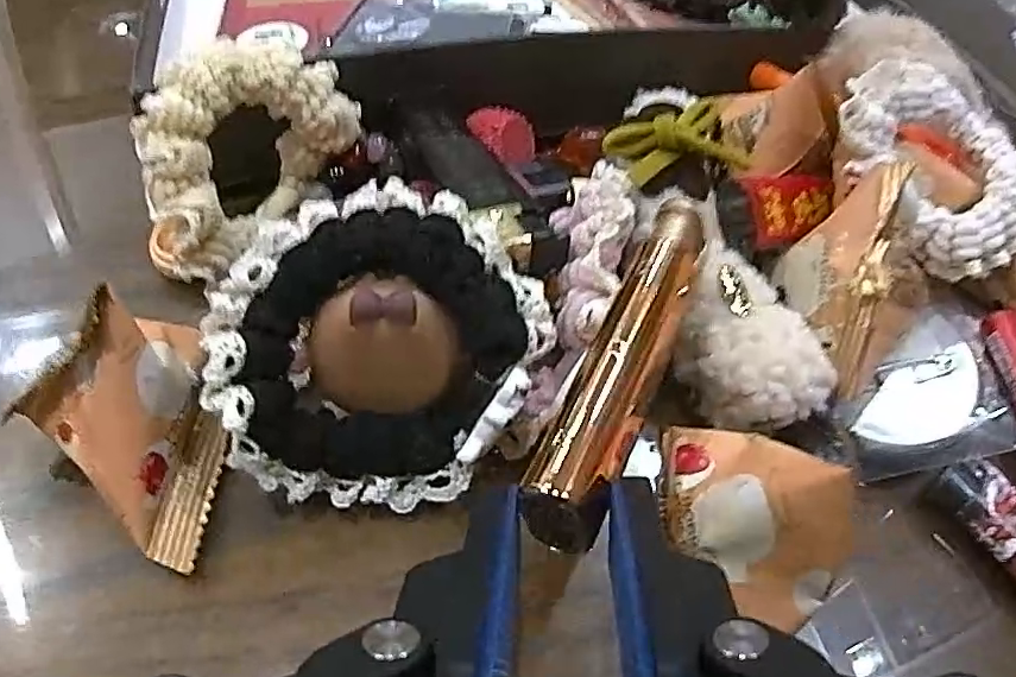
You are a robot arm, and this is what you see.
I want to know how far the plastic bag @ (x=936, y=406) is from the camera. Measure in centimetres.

17.2 cm from the camera.

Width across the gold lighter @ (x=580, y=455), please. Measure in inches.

Around 0.6 in, I'd say.

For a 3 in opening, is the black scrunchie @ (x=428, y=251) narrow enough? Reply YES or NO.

YES

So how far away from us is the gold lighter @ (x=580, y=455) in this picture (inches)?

Looks like 4.9 in.

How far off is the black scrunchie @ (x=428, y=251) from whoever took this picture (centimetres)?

The depth is 14.7 cm.

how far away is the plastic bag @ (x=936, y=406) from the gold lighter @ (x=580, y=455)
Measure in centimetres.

10.6 cm or so.

